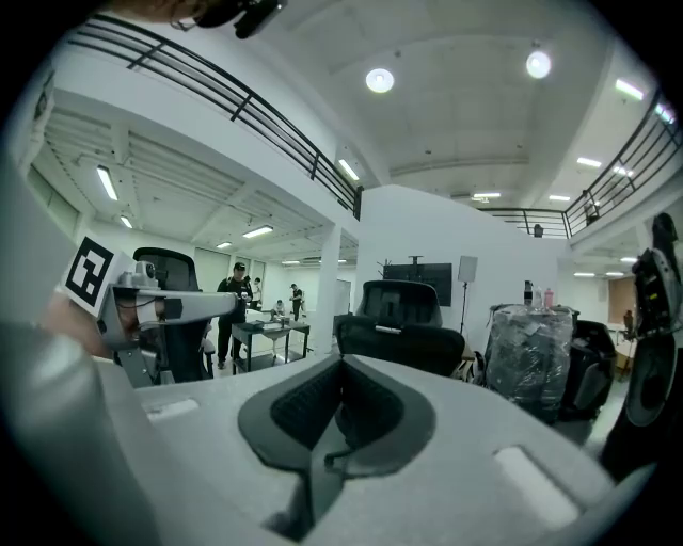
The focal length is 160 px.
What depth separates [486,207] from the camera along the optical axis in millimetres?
5328

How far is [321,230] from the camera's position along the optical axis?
3.465 m

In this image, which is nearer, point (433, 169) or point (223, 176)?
point (223, 176)

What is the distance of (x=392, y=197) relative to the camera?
10.645 ft

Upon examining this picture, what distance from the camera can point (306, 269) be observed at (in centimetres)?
620.7

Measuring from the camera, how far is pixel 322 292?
2723 millimetres

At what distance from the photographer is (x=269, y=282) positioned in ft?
20.712

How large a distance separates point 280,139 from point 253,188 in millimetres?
971

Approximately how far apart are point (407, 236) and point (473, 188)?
584.9 cm

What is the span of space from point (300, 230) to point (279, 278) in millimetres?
3214

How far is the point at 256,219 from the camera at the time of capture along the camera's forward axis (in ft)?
10.509

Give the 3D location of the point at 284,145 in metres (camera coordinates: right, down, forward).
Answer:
(-0.964, -2.056, 2.135)

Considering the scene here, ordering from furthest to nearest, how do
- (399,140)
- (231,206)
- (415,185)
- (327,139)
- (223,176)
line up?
(415,185) → (399,140) → (327,139) → (231,206) → (223,176)

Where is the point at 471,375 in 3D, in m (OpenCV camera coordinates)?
(1.597, 1.308, 1.489)

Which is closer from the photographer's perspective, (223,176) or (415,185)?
(223,176)

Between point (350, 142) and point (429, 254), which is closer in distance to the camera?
point (429, 254)

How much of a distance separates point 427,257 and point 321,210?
1979 mm

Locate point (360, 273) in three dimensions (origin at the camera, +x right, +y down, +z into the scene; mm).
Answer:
(344, 38, 3346)

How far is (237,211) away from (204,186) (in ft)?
2.999

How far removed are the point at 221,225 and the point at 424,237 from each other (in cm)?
468.9

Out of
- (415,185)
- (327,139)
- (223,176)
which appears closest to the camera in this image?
(223,176)

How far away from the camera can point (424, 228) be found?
2779mm

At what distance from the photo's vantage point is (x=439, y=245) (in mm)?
2577
